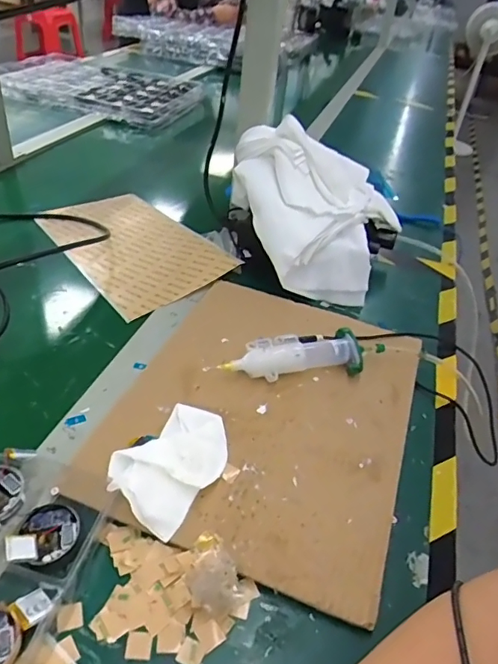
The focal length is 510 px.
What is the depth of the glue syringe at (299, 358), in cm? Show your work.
Edges: (217, 366), (362, 355)
True size: about 14.6 cm
Size in the image = sqrt((362 - 217)^2 + (366 - 355)^2) = 145 px
Depth = focal length * true size / size in the image = 510 * 14.6 / 145 = 51.4 cm
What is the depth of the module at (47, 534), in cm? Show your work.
Edges: (68, 506), (12, 562)
True size: about 5.5 cm
Size in the image = sqrt((68 - 12)^2 + (562 - 506)^2) = 79 px
Depth = focal length * true size / size in the image = 510 * 5.5 / 79 = 35.5 cm
